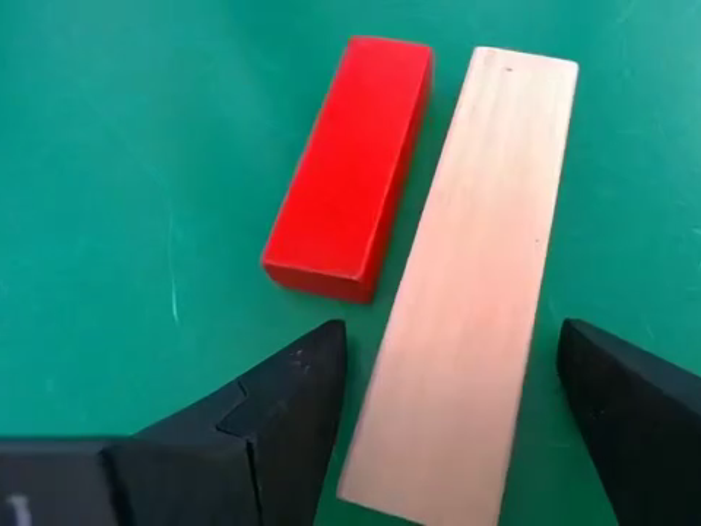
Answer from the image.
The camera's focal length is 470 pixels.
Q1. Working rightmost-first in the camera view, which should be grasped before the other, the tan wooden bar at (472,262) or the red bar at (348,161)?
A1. the tan wooden bar

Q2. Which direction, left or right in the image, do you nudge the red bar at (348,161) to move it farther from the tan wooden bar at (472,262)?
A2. left

